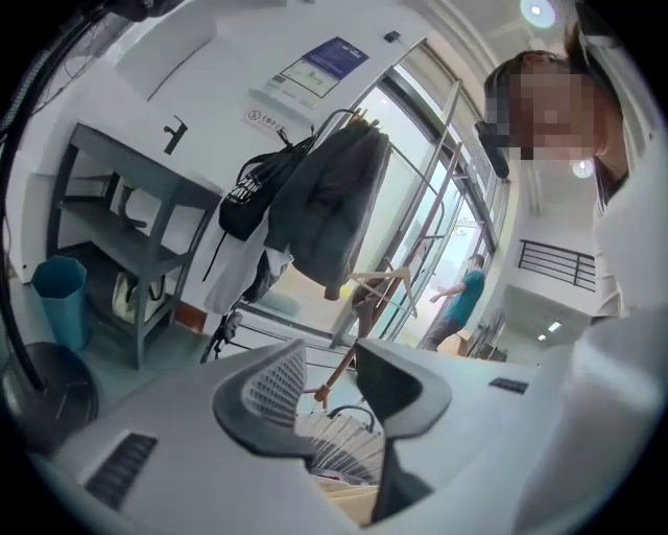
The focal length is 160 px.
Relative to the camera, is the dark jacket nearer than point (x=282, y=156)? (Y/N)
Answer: Y
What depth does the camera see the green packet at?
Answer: There isn't a green packet in this view.
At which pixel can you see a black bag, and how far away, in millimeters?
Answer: (x=251, y=192), 525 mm
